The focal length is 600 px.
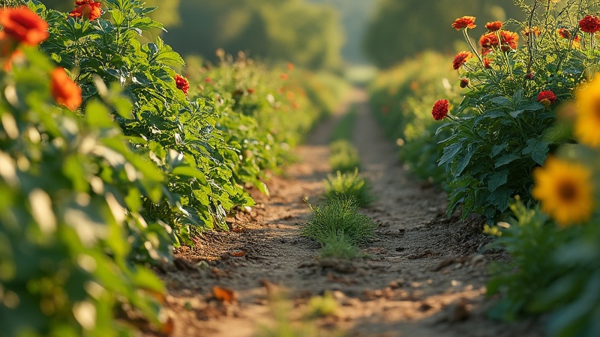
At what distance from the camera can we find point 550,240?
9.19 ft

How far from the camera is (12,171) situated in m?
2.10

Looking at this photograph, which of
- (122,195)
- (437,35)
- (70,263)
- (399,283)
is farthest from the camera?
(437,35)

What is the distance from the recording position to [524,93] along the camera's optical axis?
14.8 feet

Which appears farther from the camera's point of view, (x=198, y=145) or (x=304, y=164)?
(x=304, y=164)

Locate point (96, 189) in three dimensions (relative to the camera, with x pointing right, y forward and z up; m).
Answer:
(-0.86, 2.58, -0.09)

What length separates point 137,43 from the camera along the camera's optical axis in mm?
4201

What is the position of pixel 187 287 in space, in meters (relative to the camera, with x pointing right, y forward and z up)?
(-0.66, 3.56, -0.69)

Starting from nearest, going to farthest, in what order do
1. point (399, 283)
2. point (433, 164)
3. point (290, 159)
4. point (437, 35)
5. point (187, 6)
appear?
point (399, 283) → point (433, 164) → point (290, 159) → point (437, 35) → point (187, 6)

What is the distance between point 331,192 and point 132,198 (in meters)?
3.68

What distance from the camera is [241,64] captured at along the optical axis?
8924mm

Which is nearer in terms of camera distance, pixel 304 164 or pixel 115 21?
pixel 115 21

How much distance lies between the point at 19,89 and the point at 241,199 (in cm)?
287

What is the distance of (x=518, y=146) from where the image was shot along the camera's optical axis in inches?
174

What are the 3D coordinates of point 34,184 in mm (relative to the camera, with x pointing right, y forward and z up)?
(-921, 2138, -55)

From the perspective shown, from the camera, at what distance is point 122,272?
8.41 feet

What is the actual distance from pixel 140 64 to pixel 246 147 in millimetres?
2373

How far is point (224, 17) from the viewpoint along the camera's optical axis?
45341mm

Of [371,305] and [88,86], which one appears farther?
[88,86]

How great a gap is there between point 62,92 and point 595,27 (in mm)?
3474

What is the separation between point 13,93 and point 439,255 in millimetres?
3120

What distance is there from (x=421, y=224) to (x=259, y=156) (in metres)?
2.23

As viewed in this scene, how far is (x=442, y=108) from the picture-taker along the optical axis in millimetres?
4343
